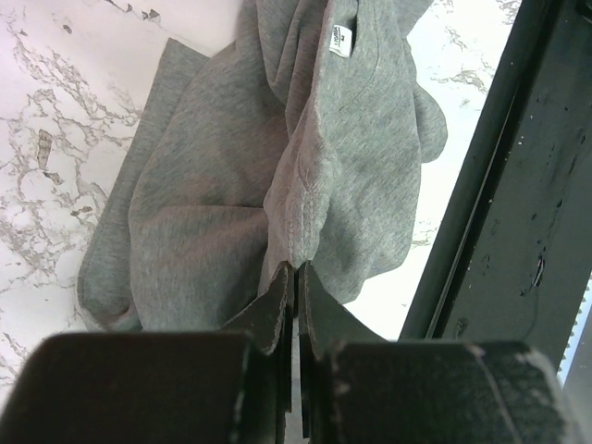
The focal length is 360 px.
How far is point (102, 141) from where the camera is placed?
25.6 centimetres

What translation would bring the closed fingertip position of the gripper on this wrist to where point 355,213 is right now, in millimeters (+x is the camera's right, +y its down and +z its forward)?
(34, -25, 69)

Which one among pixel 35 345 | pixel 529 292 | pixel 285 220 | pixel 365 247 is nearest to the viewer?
pixel 285 220

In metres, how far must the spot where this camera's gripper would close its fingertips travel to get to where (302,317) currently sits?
0.058

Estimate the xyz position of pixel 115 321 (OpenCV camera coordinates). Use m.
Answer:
(-0.126, 0.066, 0.243)

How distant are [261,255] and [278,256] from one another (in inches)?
2.94

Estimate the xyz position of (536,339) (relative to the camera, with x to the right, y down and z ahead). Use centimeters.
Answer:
(20.3, 10.0, 30.9)

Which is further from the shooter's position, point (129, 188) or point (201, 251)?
point (129, 188)

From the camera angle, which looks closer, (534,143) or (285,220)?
(285,220)

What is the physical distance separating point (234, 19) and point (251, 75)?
55 millimetres

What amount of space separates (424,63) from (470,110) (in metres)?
0.056

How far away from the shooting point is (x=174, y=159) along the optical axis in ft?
0.828

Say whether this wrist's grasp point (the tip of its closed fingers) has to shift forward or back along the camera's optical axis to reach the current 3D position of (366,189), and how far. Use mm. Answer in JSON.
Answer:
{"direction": "forward", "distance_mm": 76}

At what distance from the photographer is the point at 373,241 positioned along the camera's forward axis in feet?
0.707

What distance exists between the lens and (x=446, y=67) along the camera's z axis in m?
0.301

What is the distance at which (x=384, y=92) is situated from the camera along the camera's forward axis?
217mm

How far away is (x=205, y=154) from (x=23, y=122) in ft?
0.418

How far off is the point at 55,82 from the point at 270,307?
0.841 feet

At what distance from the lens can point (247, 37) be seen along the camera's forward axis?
25.4 centimetres

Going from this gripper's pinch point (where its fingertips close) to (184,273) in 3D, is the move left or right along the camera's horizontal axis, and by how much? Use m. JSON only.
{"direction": "left", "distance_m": 0.070}

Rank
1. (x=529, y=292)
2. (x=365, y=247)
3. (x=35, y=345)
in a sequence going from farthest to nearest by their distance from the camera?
1. (x=529, y=292)
2. (x=35, y=345)
3. (x=365, y=247)

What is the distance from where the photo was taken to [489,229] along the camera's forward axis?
0.307m

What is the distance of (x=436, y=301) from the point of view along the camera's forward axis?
0.999 feet

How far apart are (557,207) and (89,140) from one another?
1.248 ft

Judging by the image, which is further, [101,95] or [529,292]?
[529,292]

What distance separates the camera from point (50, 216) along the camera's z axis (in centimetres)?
25.1

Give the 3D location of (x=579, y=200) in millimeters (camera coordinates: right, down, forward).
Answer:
(245, -20, 316)
